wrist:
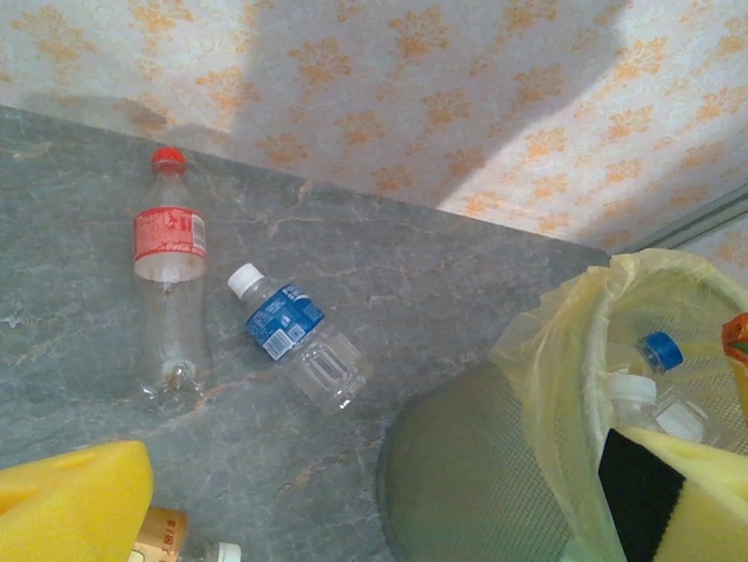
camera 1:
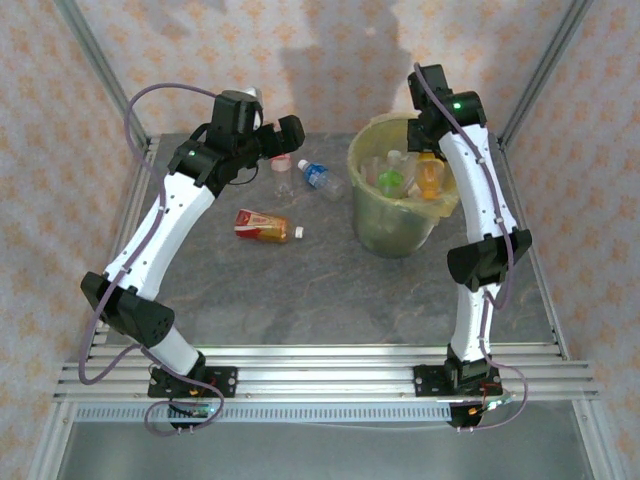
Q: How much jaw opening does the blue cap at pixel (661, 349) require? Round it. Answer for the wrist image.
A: 1 inch
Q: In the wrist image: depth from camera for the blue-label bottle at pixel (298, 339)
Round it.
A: 16 inches
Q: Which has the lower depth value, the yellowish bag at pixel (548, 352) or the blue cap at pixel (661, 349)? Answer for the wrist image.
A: The yellowish bag
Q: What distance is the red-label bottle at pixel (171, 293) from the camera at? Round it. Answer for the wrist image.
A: 16 inches
